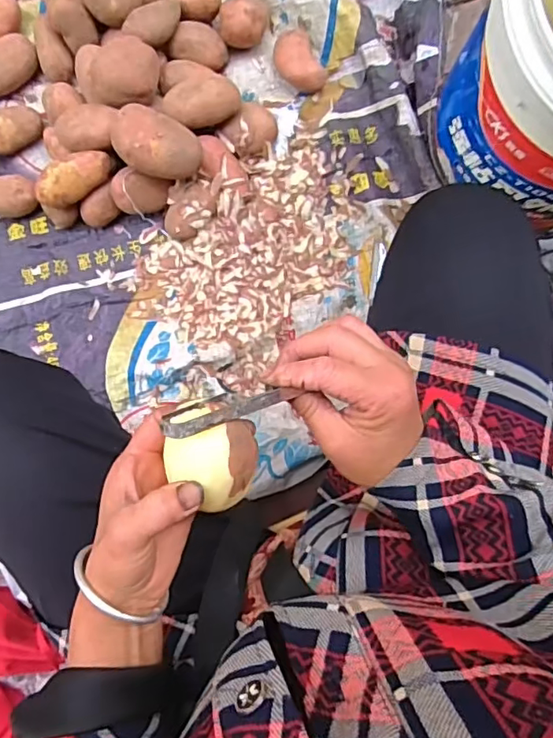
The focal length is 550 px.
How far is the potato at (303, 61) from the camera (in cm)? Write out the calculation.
Edges: (282, 33), (314, 93)
True span: about 10.2 cm
Span in the image = sqrt((314 - 282)^2 + (93 - 33)^2) = 68 px
Depth = focal length * true span / span in the image = 550 * 10.2 / 68 = 82.5 cm
